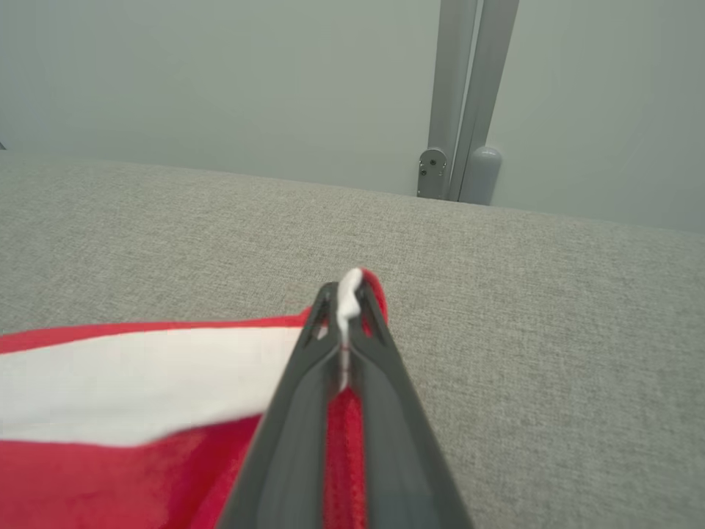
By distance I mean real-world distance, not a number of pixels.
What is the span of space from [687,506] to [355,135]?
47.6 cm

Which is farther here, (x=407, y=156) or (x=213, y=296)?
(x=407, y=156)

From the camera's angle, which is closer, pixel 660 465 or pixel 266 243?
pixel 660 465

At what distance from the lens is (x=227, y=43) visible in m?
0.46

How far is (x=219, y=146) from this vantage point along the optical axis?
1.927 feet

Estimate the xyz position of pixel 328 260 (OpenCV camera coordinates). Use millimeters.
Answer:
(-12, -2, 193)

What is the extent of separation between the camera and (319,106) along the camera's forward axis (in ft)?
1.59

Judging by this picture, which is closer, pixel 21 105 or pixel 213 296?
pixel 213 296

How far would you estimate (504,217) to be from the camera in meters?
0.22

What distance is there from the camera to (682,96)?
368 mm

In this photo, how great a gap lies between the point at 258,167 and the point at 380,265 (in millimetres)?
468

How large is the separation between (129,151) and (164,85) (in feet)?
0.65

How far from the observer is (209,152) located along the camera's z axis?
603 millimetres

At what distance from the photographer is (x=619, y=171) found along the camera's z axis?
443mm

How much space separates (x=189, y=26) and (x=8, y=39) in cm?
37.6

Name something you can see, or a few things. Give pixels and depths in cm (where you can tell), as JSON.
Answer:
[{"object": "tabletop", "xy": [596, 331], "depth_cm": 15.8}, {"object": "garment", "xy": [45, 469]}]

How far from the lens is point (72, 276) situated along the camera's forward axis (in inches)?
7.49

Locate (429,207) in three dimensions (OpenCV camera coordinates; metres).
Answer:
(0.049, -0.036, 0.232)
